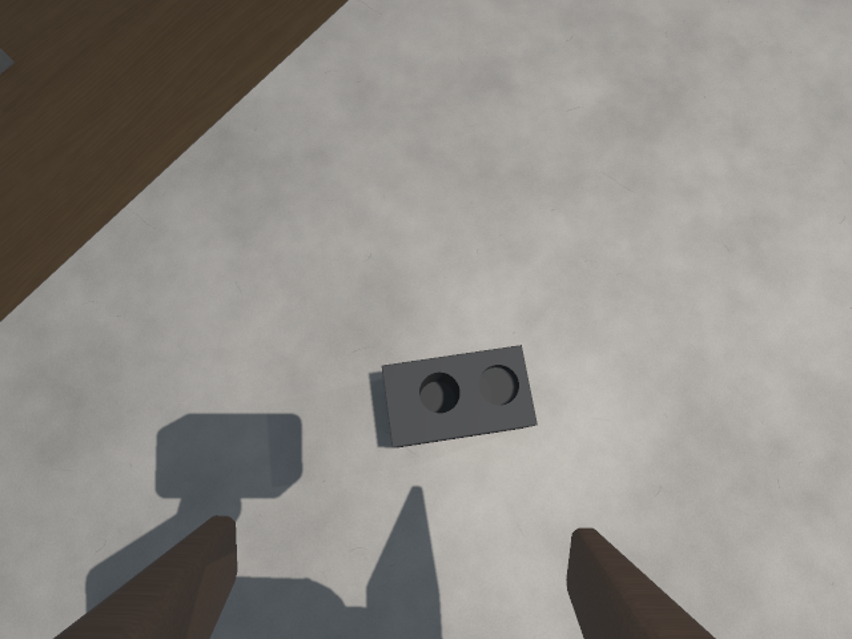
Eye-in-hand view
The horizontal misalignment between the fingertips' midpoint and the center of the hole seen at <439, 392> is 51mm.
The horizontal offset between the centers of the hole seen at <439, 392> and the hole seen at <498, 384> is 30mm.
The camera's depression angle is 76 degrees.
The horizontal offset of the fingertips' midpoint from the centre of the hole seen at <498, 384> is 68mm.
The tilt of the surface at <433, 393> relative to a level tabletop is 1 degree.
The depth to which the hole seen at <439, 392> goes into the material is 35mm.
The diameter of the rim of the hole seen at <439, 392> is 20mm.
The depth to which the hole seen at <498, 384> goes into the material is 9mm.
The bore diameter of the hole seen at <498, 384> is 20mm.
